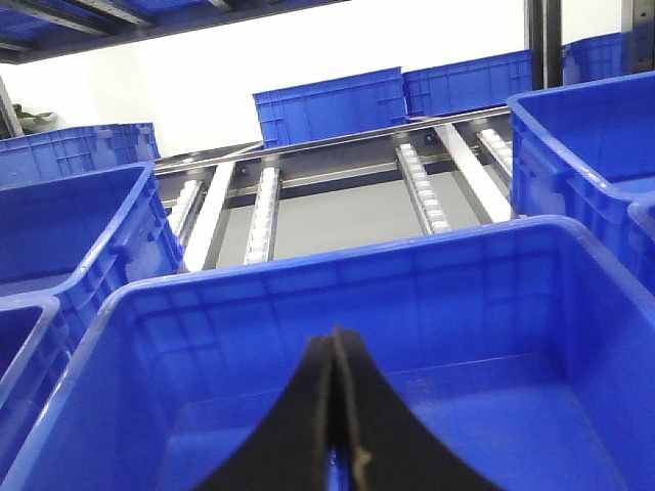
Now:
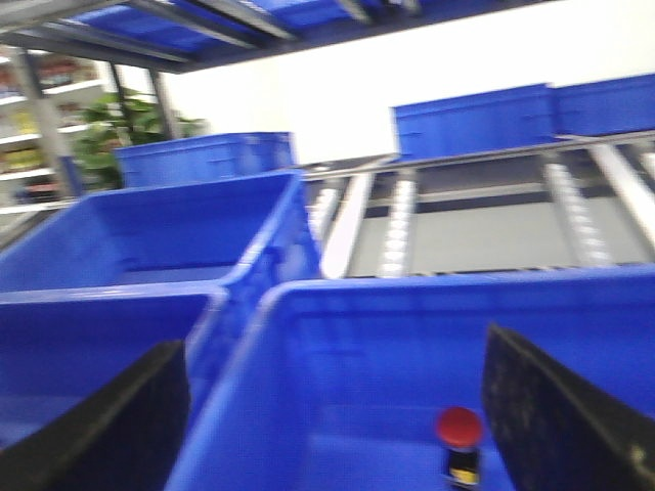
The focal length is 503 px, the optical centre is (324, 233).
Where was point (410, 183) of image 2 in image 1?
[273, 170]
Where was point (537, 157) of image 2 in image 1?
[389, 137]
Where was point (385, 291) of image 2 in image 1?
[233, 279]
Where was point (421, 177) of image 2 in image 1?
[283, 163]
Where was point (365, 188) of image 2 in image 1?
[228, 178]
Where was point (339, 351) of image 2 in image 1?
[193, 347]
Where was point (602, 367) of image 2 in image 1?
[438, 327]
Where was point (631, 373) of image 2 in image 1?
[463, 329]
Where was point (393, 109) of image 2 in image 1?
[256, 96]
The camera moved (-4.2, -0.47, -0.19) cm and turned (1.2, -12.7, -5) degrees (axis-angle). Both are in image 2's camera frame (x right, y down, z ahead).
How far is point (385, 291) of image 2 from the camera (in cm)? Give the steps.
Match in image 1: (233, 279)
Lens distortion: small
With the camera's turn undone = (233, 279) rotated by (-1.2, 12.7, 5) degrees = (341, 286)
Shift in x = 341 - 385 = -44 px
Pixels from centre = 341 - 324 = 17 px
Depth = (focal length × move right - pixels from centre × move ahead) / shift = (503 × (-4.2) - 17 × (-0.19)) / (-44) = (-2112.6 - (-3.23)) / (-44) = -2109.37 / (-44) = 47.9 cm
